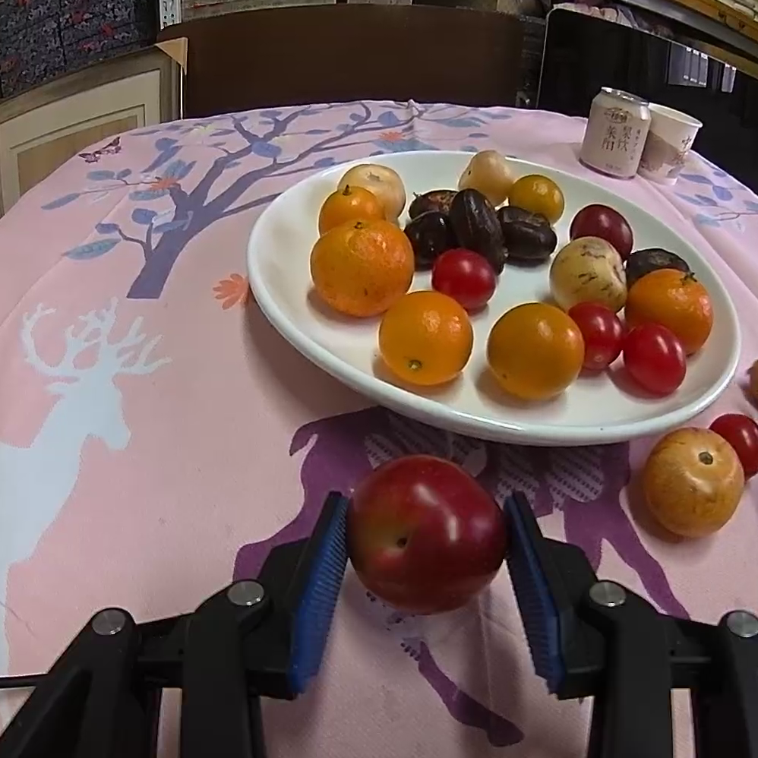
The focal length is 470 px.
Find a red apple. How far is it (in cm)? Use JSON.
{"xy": [427, 533], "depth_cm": 10.0}
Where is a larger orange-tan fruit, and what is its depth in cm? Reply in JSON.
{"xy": [691, 493], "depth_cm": 14.1}
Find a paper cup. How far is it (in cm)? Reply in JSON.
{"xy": [667, 142], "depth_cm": 40.6}
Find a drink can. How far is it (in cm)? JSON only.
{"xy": [617, 131], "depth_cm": 39.3}
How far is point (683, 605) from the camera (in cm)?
13.8
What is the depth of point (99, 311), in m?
0.214
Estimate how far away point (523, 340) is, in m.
0.166
